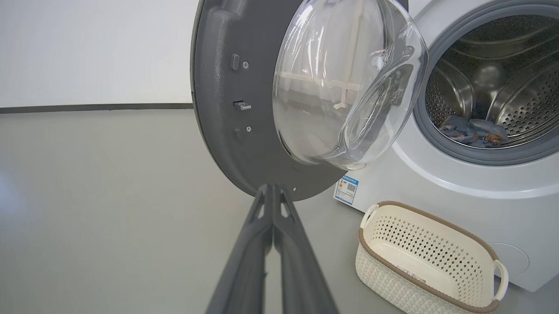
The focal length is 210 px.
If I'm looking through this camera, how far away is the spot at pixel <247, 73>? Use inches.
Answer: 8.6 in
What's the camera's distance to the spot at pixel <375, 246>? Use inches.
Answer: 24.2 in
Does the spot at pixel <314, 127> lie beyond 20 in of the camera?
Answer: No
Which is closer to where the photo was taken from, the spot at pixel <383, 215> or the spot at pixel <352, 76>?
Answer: The spot at pixel <352, 76>
